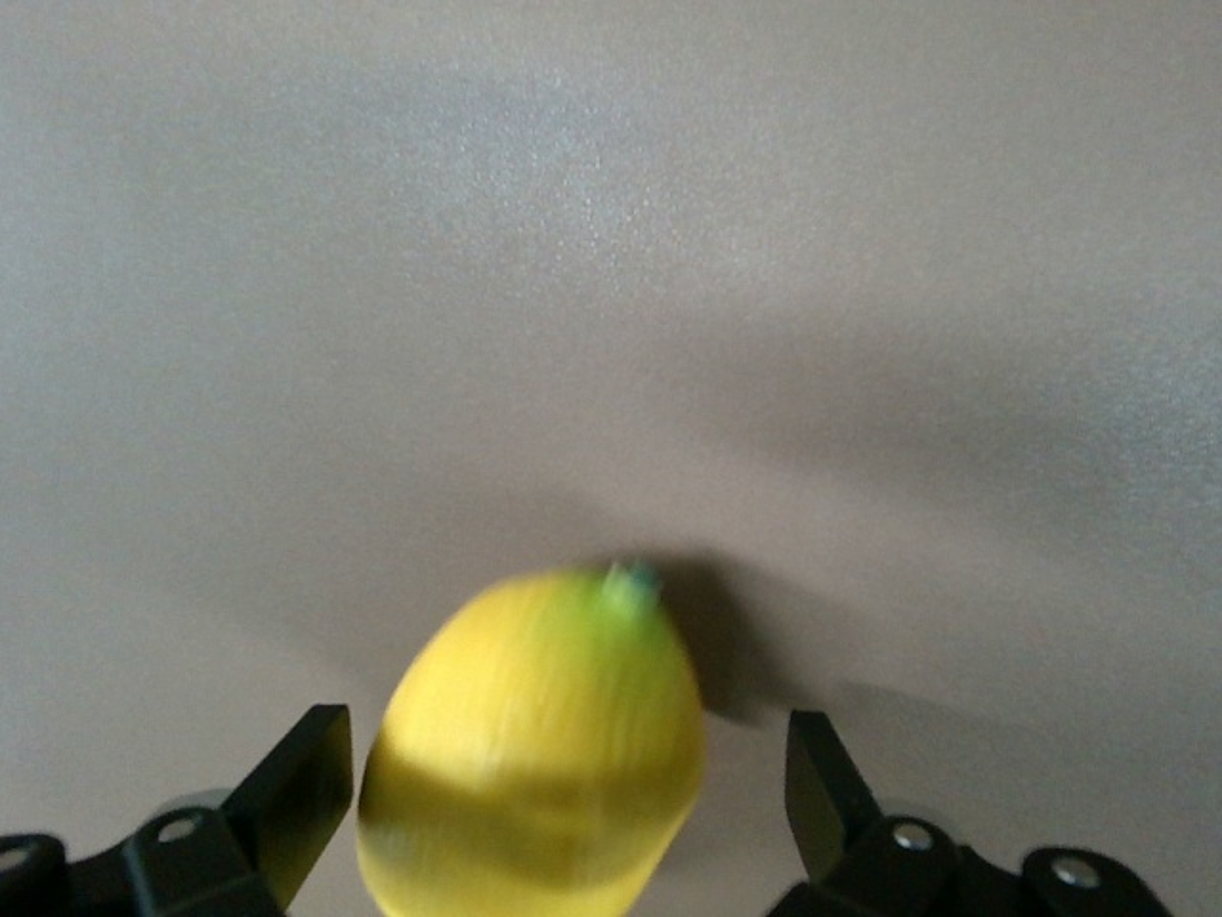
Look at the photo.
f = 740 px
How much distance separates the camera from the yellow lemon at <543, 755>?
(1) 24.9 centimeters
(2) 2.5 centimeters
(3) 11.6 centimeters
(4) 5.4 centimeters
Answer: (3) 11.6 centimeters
